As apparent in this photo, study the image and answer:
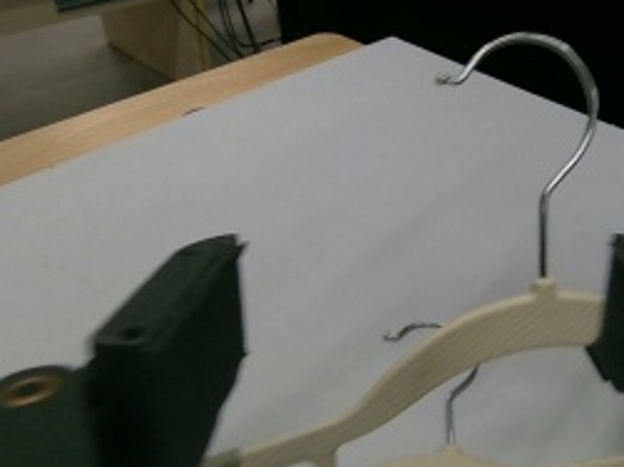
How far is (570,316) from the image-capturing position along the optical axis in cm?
17.0

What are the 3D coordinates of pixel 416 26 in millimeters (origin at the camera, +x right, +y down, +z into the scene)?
(245, -483, 1237)

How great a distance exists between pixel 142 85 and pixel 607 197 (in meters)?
1.675

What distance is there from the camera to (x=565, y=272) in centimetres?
33.6

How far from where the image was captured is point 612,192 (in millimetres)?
400

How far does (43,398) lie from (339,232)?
30.3cm

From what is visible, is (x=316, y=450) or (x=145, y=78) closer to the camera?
(x=316, y=450)

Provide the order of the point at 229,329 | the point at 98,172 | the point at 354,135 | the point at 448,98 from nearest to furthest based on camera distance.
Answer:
the point at 229,329 → the point at 98,172 → the point at 354,135 → the point at 448,98

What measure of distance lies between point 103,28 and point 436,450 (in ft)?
7.442

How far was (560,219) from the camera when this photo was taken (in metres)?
0.377

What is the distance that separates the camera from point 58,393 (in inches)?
2.78

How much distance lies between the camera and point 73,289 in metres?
0.329

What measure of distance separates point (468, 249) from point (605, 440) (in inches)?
5.68

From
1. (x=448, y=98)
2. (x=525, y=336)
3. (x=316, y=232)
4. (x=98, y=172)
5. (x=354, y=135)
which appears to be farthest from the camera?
(x=448, y=98)

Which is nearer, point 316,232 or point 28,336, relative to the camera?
point 28,336

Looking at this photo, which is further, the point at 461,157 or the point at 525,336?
the point at 461,157

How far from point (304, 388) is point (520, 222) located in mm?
202

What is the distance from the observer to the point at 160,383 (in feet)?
0.242

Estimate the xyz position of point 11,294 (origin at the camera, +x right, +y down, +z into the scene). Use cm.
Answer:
(-17.0, 3.5, 32.6)

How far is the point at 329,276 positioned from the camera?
0.335 metres

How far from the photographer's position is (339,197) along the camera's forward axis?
0.395 m

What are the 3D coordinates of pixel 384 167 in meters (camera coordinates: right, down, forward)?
(0.058, -0.052, 0.424)

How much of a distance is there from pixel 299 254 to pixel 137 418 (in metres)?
0.277
